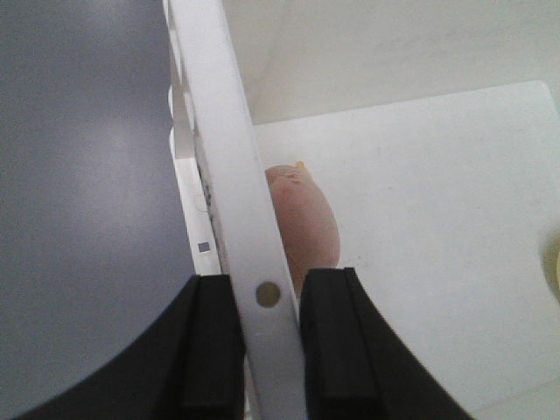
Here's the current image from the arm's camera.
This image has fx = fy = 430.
**If I'm looking through this camera, how far away is the point at (x=218, y=329)? Round it.**
9 cm

**Is the point at (x=322, y=346) more in the foreground than the point at (x=540, y=172)? Write 1 for yes and 0 for no.**
1

**Find which of the point at (x=295, y=383) and the point at (x=198, y=256) lies farther from the camera.**
The point at (x=198, y=256)

